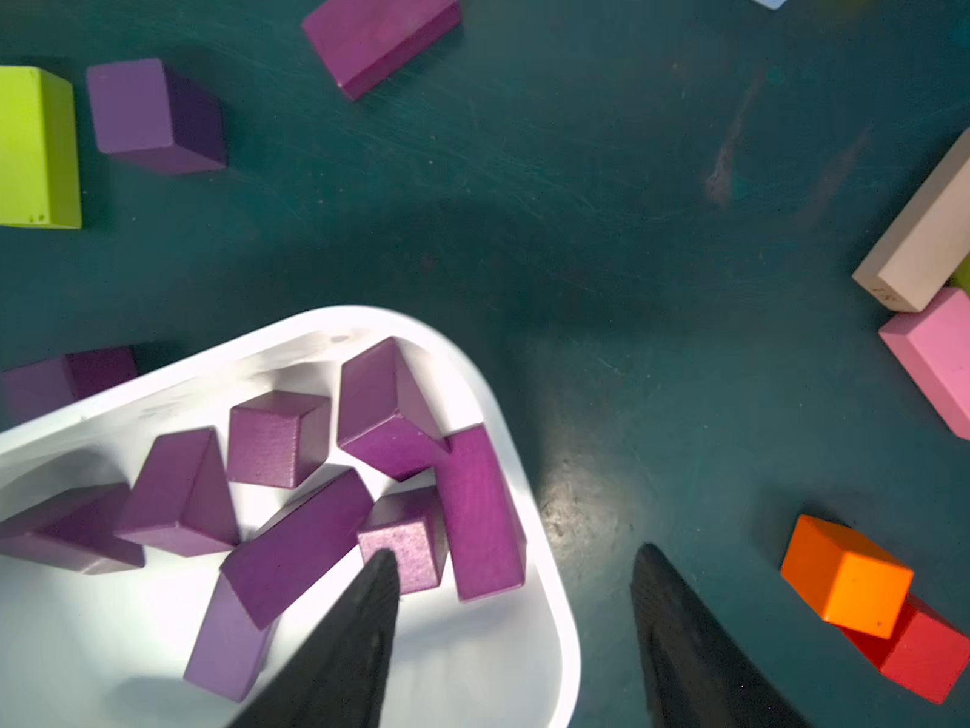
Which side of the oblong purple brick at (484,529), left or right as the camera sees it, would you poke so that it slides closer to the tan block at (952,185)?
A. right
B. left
B
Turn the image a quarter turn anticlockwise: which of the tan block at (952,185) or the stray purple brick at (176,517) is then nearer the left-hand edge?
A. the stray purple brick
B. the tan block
B
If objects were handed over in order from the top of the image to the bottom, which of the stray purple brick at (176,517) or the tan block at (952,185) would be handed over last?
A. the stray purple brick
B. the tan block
A
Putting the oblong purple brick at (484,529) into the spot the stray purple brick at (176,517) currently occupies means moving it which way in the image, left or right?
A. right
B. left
B
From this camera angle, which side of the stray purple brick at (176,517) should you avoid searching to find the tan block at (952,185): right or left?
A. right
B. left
B
